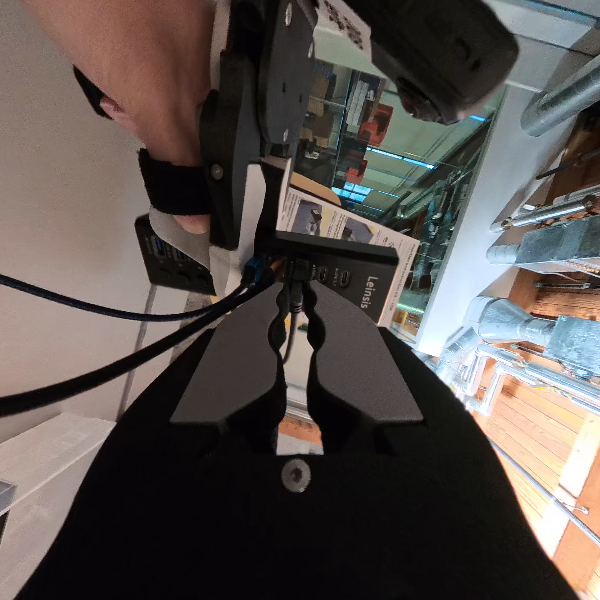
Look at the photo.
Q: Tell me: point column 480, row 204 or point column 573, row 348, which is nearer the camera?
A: Point column 573, row 348
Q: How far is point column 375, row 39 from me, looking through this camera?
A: 0.09 m
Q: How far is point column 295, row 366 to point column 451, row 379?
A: 2.42 m
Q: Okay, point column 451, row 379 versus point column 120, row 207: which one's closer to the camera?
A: Point column 120, row 207
